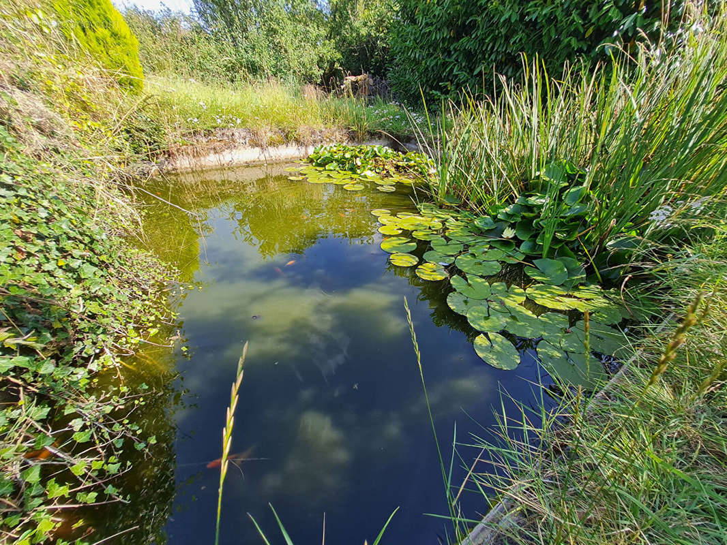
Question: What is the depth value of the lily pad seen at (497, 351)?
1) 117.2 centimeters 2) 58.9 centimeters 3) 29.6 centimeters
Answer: 1

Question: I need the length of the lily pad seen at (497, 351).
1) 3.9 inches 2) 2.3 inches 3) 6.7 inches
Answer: 3

